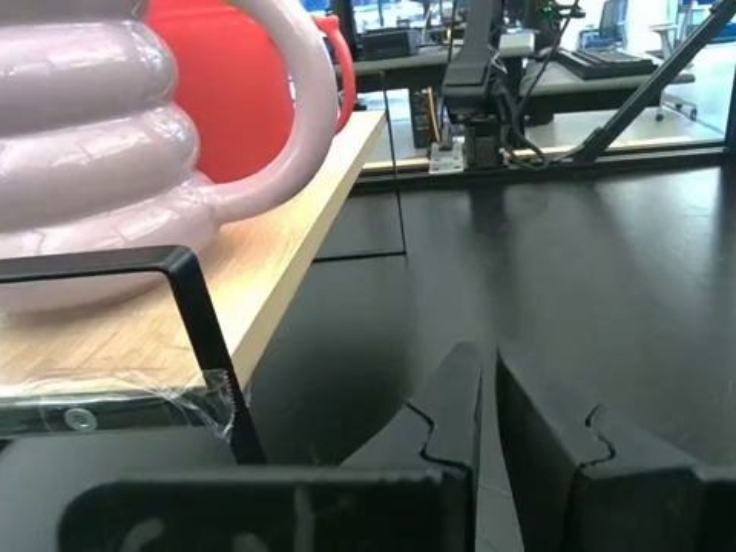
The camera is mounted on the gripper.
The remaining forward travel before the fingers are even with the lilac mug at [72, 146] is 4.7cm.
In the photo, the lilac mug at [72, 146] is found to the left of the gripper.
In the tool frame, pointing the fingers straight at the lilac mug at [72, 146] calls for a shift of 11.5cm to the left and 4.4cm up.
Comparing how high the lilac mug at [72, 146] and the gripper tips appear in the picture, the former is higher.
